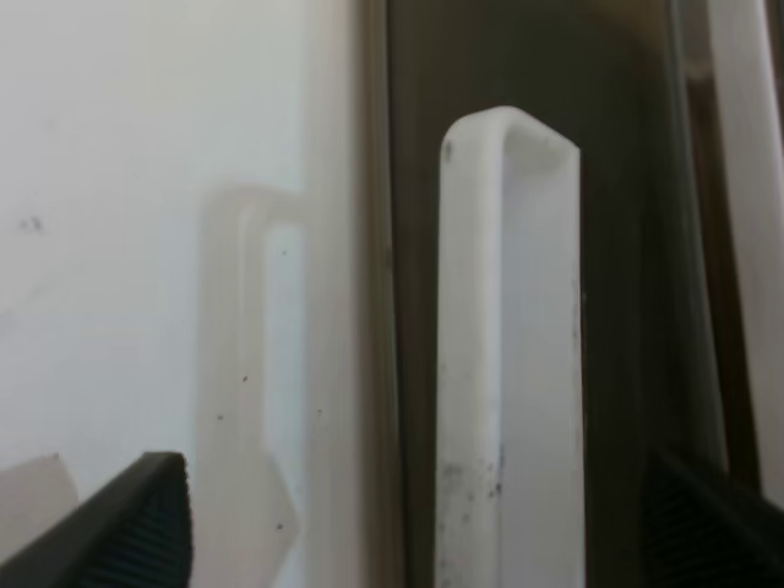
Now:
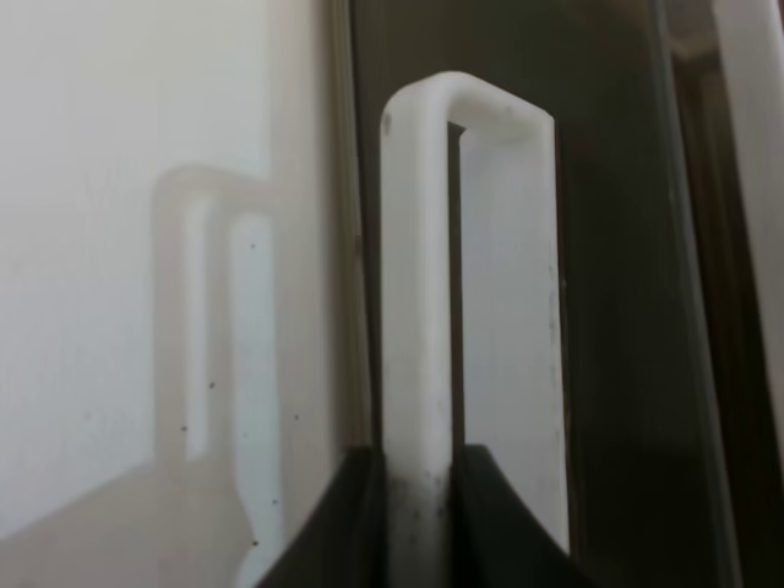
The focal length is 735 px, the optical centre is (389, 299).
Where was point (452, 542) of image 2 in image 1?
on the gripper
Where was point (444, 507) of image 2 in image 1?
on the gripper
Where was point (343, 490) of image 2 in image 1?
on the gripper
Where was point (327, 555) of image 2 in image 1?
on the gripper
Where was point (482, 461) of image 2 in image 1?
on the gripper
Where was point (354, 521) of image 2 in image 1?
on the gripper
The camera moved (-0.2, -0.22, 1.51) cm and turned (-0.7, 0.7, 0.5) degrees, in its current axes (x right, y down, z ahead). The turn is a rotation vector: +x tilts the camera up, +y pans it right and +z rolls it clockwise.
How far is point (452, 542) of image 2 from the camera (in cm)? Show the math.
In image 1: it moves with the camera, so can't triangulate
Estimated depth ≈ 10.4 cm
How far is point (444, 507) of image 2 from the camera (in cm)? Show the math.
In image 1: it moves with the camera, so can't triangulate
Estimated depth ≈ 10.3 cm
